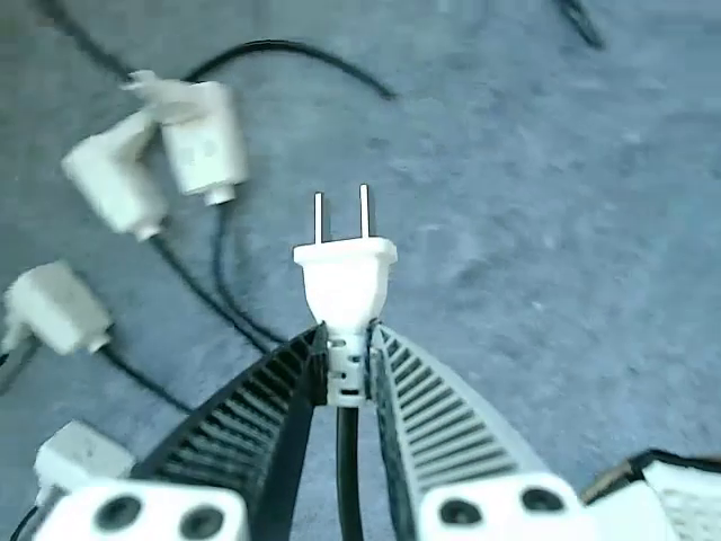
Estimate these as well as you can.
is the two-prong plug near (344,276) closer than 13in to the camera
Yes.
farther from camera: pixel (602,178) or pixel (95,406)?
Pixel (95,406).
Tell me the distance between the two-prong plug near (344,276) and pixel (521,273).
5.4in.
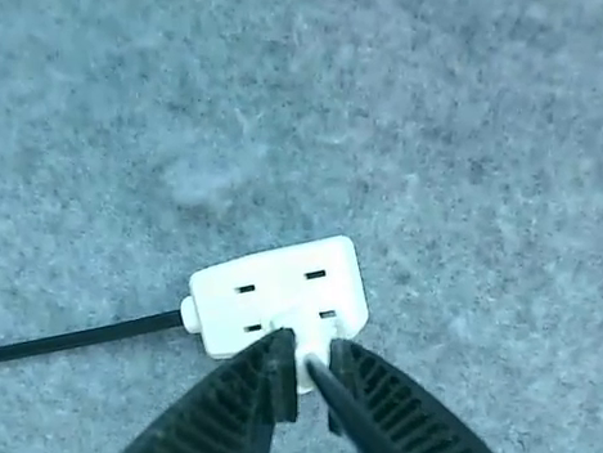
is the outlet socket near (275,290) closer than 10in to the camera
Yes.
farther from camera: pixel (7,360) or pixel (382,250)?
Pixel (7,360).
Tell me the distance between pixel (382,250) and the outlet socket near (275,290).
1.4in.
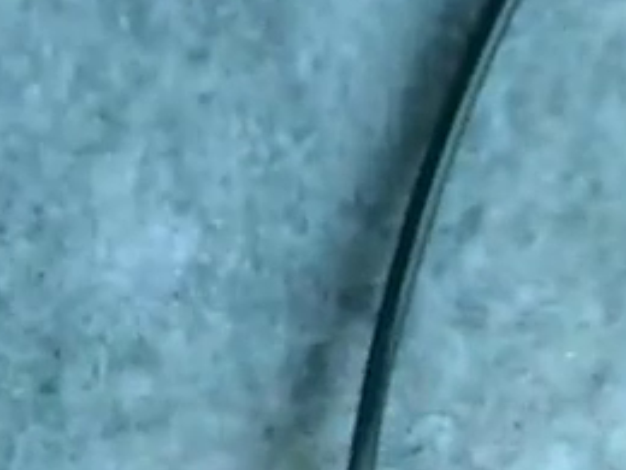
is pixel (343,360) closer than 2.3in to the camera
No.
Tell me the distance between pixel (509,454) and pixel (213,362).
1.6in.
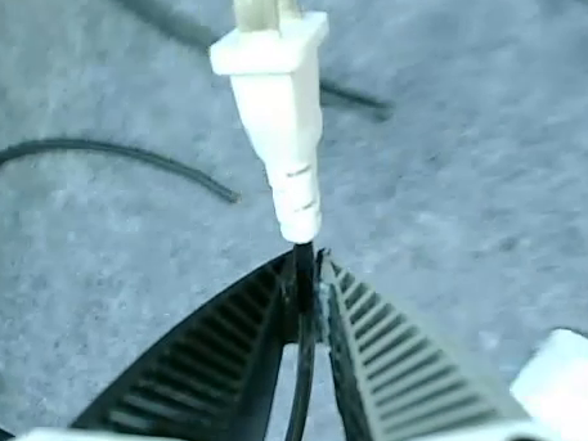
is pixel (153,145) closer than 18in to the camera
Yes.
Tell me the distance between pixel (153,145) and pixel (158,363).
4.3in.
